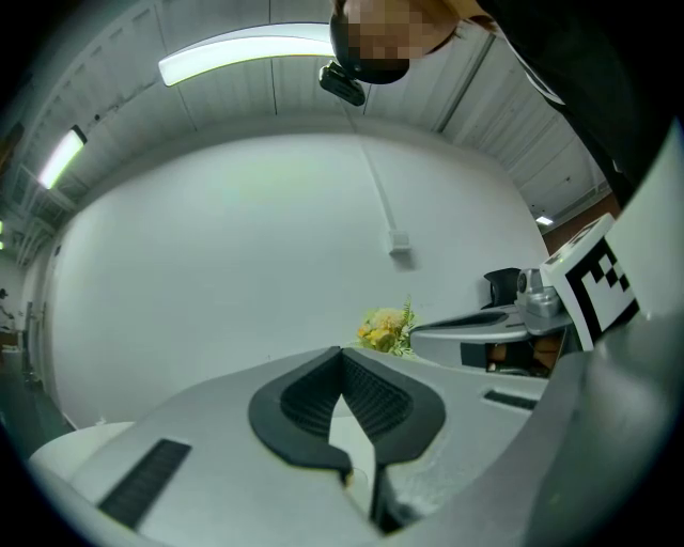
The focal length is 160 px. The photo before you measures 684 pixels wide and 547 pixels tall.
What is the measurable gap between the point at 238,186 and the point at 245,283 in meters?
0.453

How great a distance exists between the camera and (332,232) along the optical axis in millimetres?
594

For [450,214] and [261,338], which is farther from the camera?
[450,214]

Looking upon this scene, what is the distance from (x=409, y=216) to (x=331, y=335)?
1.968 ft

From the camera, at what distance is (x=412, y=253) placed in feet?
2.038

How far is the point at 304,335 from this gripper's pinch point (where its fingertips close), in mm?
428

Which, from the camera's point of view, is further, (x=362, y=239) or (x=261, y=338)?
(x=362, y=239)

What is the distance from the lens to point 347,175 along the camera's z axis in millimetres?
687

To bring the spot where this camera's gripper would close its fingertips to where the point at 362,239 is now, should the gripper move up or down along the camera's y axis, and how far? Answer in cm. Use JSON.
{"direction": "up", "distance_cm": 17.9}

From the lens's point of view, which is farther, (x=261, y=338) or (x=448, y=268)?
(x=448, y=268)

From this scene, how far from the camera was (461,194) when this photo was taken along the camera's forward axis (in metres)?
0.795

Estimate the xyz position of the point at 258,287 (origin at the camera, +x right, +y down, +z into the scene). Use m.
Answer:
(-0.278, 0.052, 0.504)

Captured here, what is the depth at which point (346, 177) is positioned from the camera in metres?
0.682

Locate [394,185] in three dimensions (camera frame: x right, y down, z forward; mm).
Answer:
(266, -432, 715)

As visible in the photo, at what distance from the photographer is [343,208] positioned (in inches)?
24.79

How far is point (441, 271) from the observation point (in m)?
0.622

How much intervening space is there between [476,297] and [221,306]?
1.050 m

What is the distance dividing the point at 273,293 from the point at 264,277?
0.064 m

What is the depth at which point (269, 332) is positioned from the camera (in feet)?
1.560

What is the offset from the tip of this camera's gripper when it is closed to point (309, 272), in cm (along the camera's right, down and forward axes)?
(-11.6, -5.2, 43.2)

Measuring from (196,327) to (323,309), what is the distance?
1.515 feet

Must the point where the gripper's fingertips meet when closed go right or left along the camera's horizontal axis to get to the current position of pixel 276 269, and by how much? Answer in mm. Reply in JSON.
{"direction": "left", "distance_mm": 230}

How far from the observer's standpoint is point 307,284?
0.530m

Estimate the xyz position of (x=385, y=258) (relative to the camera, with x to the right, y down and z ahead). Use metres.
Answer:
(0.169, -0.056, 0.599)

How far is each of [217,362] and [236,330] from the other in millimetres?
140
